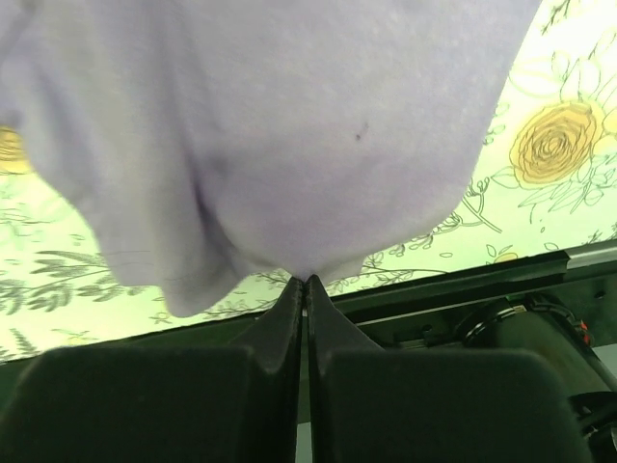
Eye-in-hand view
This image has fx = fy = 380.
In this picture, how far from the camera is pixel (462, 99)? A rough figure will do. Use a full sentence.
The estimated depth of pixel (462, 99) from the camera is 14 cm.
What is the distance between pixel (462, 99) and pixel (289, 194), measured point to point? A rough figure will do. Use a full sentence.
The segment joining pixel (462, 99) and pixel (289, 194) has a length of 8 cm.
From this vantage point, how far off is pixel (289, 194)? A rough figure will do. Use a full sentence.
Pixel (289, 194) lies at roughly 16 cm from the camera.
Pixel (431, 211) is how far from the camera? A rough figure will do. Use a full sentence.
Measured from the camera, pixel (431, 211) is 17 cm away.
